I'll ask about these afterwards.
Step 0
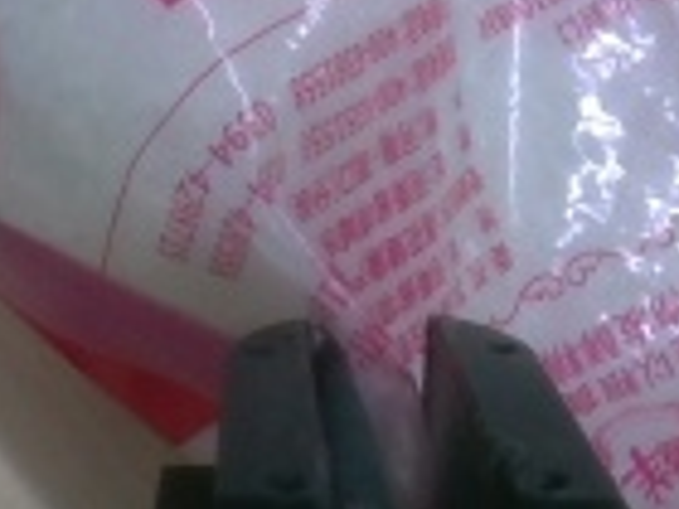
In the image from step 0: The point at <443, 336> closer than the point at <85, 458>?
Yes.
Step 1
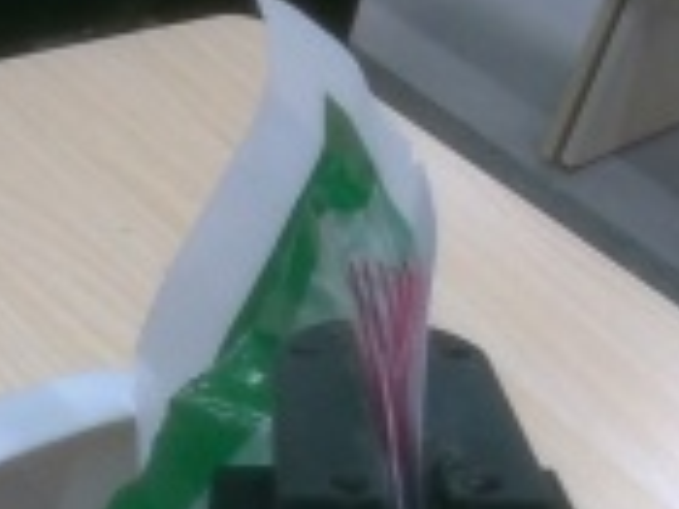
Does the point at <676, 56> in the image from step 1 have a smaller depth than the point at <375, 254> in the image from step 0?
No.
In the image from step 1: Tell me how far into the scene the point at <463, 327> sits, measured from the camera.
483 mm.
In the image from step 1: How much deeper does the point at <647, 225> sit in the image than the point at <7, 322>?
1566 mm.
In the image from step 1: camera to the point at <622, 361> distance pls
490 mm.
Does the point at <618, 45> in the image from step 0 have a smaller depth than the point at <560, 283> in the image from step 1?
Yes.
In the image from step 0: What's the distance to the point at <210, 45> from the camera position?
91 mm.
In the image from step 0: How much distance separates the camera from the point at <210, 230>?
91 mm.
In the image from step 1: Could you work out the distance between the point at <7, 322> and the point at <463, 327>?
201 mm.
